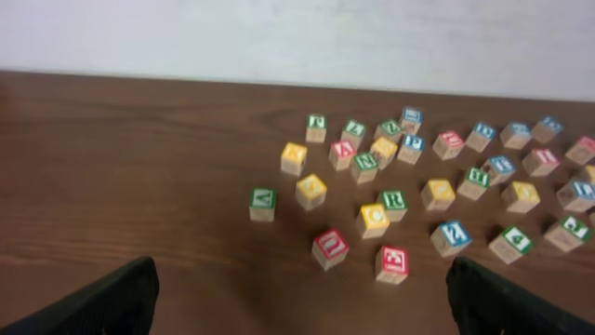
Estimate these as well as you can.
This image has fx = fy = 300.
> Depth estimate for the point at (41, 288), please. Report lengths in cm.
32.3 centimetres.
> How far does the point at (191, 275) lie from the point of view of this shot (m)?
0.342 metres.
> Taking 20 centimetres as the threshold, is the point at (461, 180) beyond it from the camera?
Yes.
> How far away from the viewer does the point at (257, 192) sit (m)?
0.381 metres.
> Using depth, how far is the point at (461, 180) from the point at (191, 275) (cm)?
38.5 centimetres.
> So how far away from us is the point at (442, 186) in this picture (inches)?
15.9 inches.
